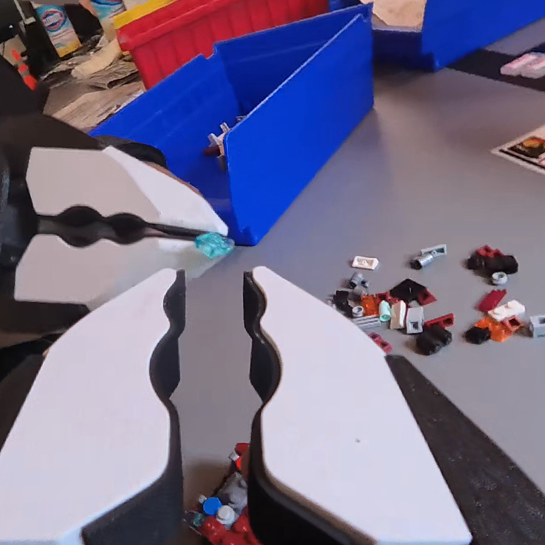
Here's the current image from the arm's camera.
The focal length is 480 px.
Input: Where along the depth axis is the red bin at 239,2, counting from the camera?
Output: 77.3 centimeters
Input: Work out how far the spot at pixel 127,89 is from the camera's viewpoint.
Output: 97.4 centimeters
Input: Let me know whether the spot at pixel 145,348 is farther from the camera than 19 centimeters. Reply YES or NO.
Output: NO
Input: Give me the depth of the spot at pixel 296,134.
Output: 44.1 centimeters
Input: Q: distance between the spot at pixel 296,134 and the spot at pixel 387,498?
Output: 40.2 centimeters
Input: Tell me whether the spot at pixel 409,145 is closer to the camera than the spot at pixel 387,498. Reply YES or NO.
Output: NO
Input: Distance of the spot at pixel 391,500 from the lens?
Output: 6.8 centimeters
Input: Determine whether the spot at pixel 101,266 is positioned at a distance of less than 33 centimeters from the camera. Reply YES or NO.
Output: YES
